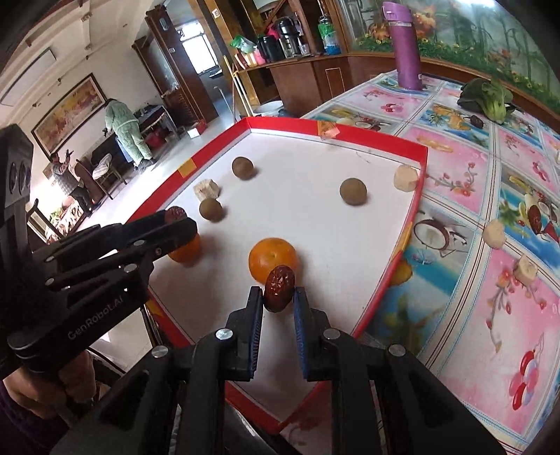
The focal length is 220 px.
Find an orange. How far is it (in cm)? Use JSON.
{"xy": [271, 253], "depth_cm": 13.6}
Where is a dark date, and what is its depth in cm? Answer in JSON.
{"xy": [280, 281], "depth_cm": 11.7}
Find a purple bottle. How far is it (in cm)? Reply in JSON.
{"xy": [411, 78], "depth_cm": 31.6}
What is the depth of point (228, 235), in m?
0.191
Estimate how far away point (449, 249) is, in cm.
13.0
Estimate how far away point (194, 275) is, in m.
0.174
